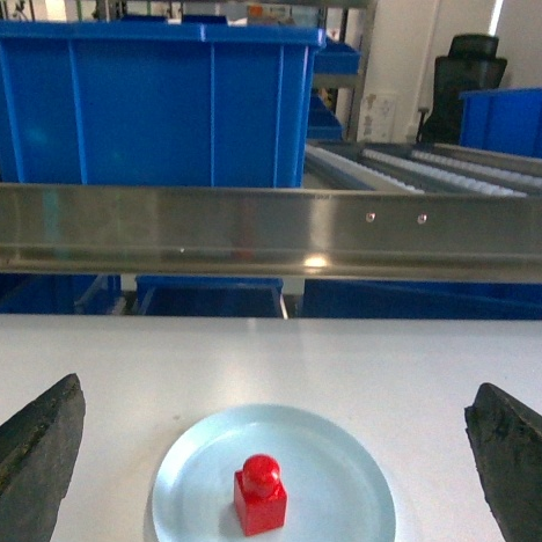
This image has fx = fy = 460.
TCP advance needed to reach the red one-stud block at pixel (x=261, y=495): 13.1 centimeters
EE-frame delta to the light blue plate at pixel (x=343, y=464): right 7.9 centimeters; down 25.7 centimeters; forward 18.8 centimeters
Fingers up or down in cam image for the red one-stud block at pixel (x=261, y=495): down
